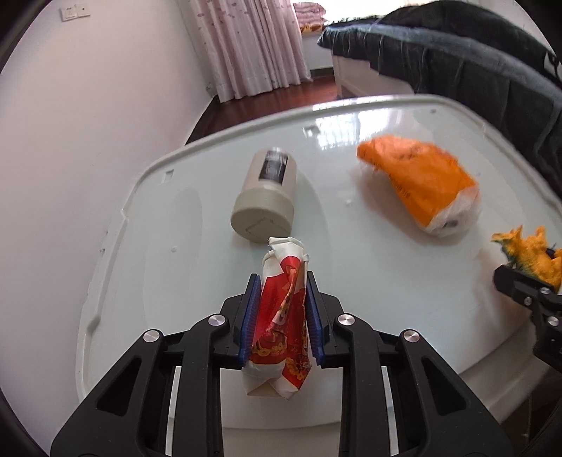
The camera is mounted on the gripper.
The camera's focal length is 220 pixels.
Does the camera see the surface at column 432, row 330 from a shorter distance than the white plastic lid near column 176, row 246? yes
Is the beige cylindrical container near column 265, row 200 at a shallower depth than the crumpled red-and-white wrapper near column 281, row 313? no
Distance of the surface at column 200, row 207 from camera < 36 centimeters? yes
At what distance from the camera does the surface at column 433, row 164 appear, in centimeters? 13.4 centimeters
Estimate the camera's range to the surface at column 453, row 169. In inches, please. 5.0 inches
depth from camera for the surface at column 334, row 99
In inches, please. 47.5 inches
